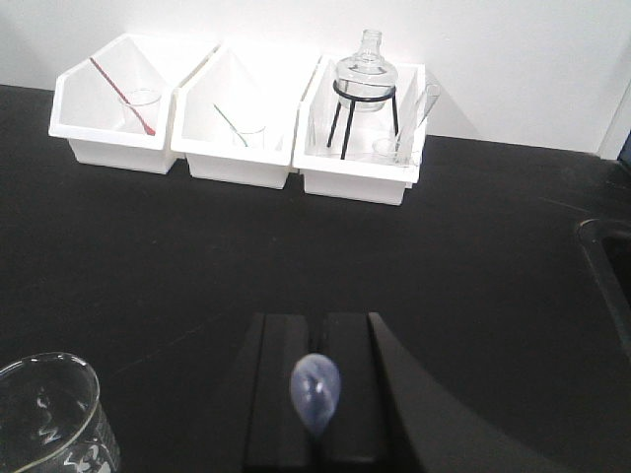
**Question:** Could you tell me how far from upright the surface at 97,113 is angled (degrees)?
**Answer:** 11

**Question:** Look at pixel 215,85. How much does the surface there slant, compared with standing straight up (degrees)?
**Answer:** 6

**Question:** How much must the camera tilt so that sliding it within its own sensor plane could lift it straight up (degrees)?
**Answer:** 40

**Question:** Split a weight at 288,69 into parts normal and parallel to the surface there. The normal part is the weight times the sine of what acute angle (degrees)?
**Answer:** 5

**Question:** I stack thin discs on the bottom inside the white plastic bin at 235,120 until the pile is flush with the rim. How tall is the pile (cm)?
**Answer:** 9.9

